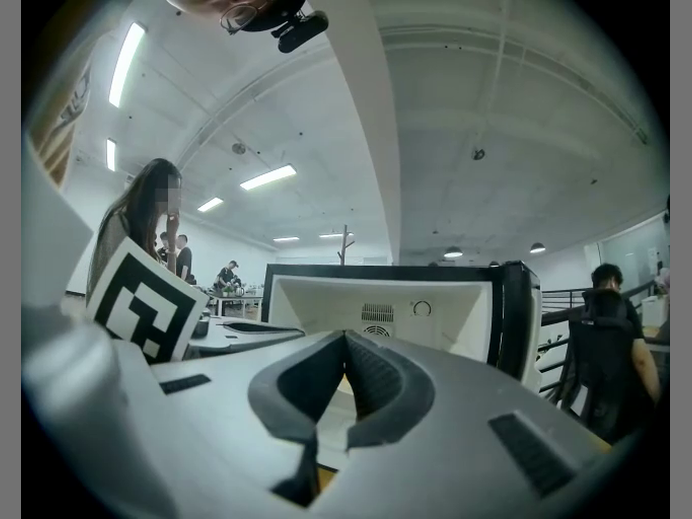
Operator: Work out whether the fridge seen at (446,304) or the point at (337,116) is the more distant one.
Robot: point at (337,116)
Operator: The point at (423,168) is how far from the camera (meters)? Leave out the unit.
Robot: 2.52
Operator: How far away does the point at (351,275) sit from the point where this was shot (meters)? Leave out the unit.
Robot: 0.23
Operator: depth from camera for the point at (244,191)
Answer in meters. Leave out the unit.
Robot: 3.61
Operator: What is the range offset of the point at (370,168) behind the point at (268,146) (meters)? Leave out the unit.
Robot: 0.59
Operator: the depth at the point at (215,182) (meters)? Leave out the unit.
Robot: 3.06
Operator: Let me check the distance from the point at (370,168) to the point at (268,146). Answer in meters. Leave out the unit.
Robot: 2.05
